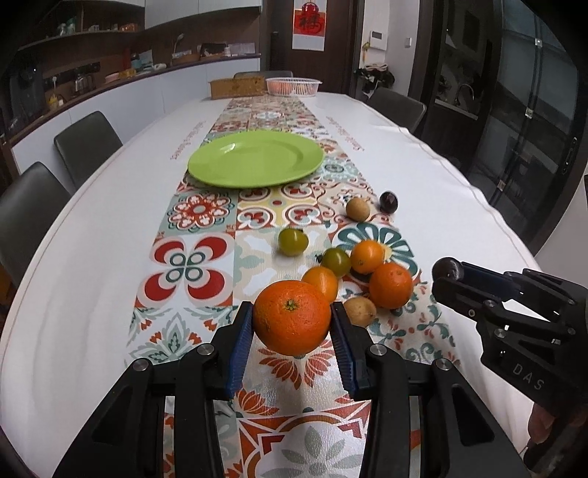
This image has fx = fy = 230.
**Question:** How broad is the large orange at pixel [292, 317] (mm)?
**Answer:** 38 mm

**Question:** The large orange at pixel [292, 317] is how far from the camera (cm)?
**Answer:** 10.0 cm

